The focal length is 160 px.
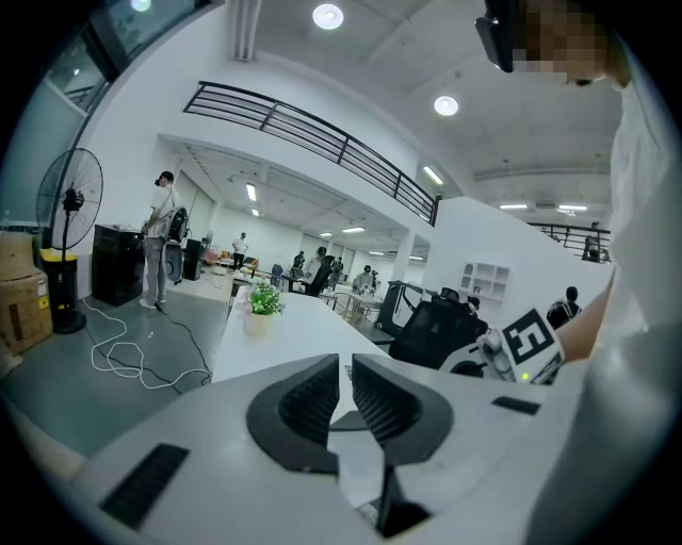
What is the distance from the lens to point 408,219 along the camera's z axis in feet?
11.549

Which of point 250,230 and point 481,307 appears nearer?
point 481,307

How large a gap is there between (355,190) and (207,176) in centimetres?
440.0

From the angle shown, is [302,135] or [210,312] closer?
[210,312]

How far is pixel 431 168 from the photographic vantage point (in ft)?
14.260

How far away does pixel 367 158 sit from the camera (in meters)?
2.926

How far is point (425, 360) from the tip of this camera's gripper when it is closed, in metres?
0.989

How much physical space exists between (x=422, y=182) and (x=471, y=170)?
2.284 meters

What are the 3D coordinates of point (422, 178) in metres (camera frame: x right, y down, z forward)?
(2.902, -3.366, 4.957)

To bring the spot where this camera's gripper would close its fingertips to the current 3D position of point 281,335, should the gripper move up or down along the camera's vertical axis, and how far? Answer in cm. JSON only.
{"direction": "down", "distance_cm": 18.2}

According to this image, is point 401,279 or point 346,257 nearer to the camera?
point 401,279

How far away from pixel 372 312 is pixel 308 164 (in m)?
3.419

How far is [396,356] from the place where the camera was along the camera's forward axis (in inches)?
37.38

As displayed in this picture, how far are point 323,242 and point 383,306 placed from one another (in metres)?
3.974

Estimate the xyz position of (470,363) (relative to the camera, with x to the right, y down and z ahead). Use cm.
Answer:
(19.2, 13.9, 18.2)

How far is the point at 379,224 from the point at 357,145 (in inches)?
84.46

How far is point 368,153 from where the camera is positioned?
9.838 ft

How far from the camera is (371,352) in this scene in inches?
23.20

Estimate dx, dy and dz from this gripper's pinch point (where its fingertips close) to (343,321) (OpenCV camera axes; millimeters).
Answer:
(2, 240, 789)

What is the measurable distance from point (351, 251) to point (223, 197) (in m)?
5.154

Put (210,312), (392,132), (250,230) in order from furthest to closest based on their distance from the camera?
(250,230)
(392,132)
(210,312)

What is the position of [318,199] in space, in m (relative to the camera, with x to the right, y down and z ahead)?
(-0.600, -1.807, 3.806)

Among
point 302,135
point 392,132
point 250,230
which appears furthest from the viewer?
point 250,230

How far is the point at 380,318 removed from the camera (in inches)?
130.18

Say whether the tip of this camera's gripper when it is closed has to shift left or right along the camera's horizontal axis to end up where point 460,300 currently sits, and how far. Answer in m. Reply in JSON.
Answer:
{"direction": "right", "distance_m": 2.555}

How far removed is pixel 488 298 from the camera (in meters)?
2.526

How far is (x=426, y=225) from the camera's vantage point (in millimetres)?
3843
